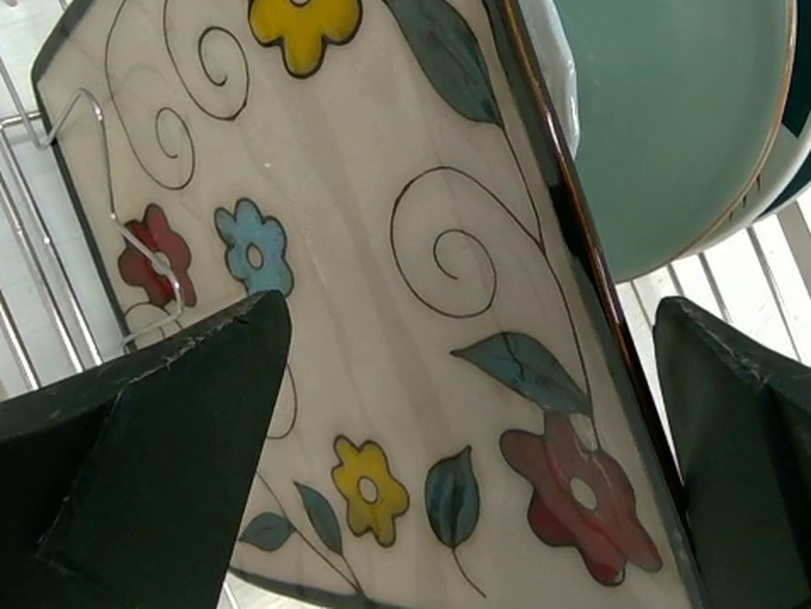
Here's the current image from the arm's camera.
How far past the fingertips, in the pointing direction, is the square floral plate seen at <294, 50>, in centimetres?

~6.3 cm

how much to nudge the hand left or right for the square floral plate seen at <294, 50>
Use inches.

Left by 1.8 in

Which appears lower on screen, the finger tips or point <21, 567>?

Point <21, 567>

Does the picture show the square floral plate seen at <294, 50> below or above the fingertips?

Above

